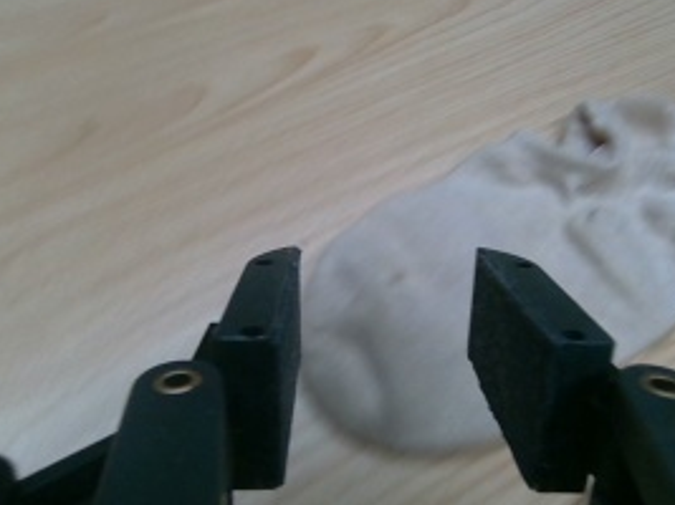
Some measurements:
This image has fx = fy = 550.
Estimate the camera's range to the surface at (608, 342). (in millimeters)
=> 72 mm.
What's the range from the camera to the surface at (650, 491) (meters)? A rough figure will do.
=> 0.06 m.
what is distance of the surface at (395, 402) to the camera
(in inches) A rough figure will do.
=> 6 in.
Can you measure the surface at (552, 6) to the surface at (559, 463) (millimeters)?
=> 243 mm.
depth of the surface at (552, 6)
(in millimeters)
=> 258 mm.
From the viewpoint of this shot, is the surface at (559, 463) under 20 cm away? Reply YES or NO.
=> YES.
